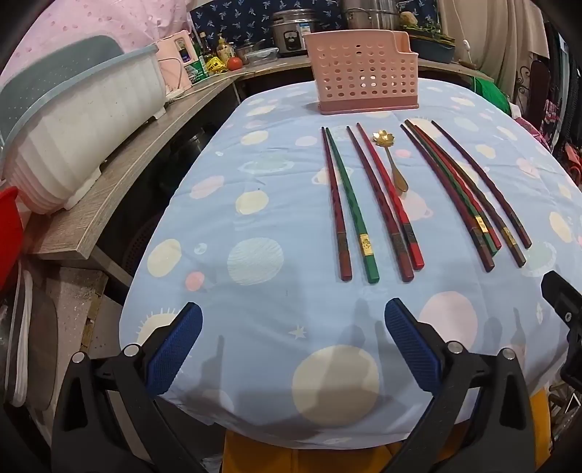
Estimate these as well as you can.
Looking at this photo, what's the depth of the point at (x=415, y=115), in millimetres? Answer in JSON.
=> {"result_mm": 285}
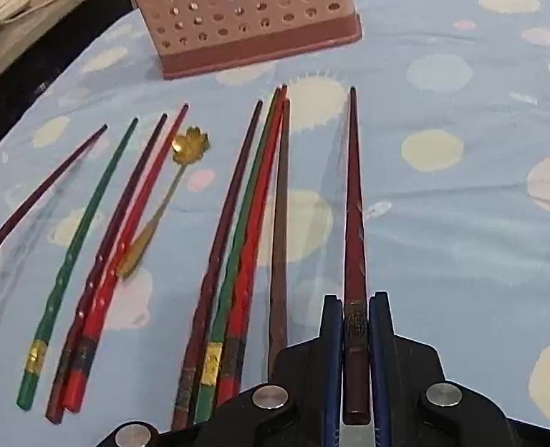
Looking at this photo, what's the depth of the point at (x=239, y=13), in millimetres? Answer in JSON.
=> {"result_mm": 336}
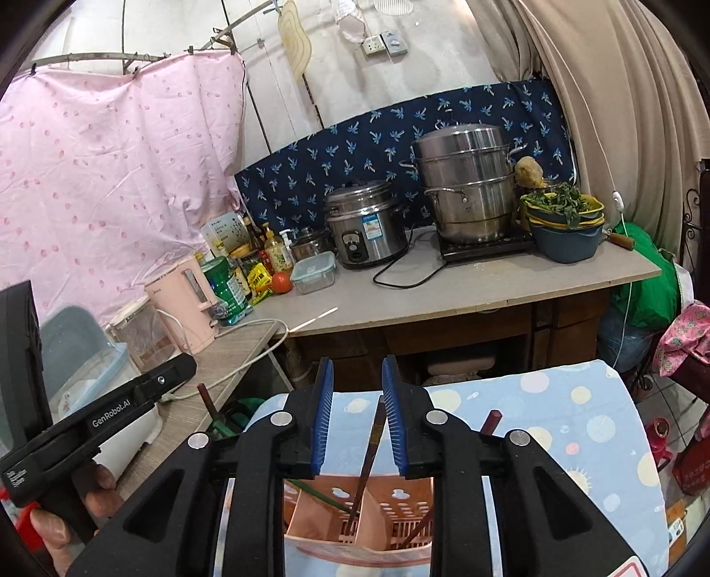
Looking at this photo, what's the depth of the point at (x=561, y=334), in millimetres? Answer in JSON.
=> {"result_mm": 647}
